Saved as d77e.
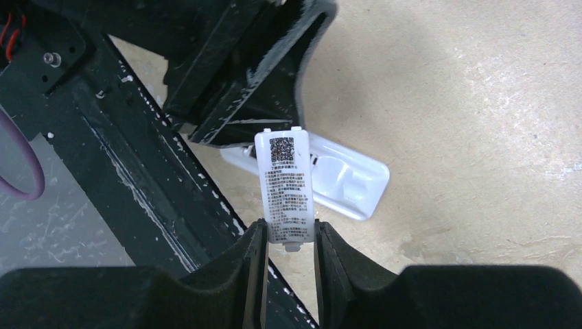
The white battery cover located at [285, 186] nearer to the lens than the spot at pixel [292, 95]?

yes

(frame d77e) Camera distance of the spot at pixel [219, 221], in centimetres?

26.5 centimeters

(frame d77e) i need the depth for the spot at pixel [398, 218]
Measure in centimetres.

23.8 centimeters

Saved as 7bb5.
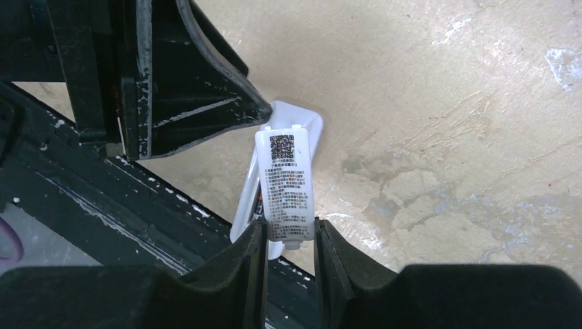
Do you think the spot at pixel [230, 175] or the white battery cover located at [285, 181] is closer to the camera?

the white battery cover located at [285, 181]

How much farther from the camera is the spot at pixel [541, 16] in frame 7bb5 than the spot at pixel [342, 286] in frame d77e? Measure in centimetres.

14.7 centimeters

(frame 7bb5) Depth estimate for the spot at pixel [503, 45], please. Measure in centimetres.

21.7 centimeters

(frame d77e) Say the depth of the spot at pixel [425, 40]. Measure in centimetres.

21.8 centimeters

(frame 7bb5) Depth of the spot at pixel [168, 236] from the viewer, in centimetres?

28.7 centimeters

